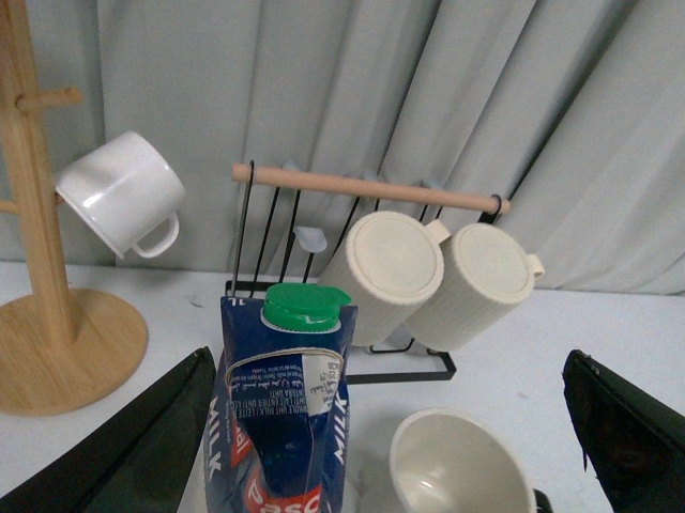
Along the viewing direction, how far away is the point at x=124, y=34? Approx. 0.278 meters
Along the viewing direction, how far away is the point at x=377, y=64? Approx. 0.340 meters
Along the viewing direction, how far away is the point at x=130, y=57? Approx. 0.287 meters
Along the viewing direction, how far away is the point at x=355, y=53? Approx. 0.325 meters
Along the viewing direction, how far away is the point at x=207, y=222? Approx. 0.410 meters
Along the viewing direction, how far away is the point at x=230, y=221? Approx. 0.415 meters
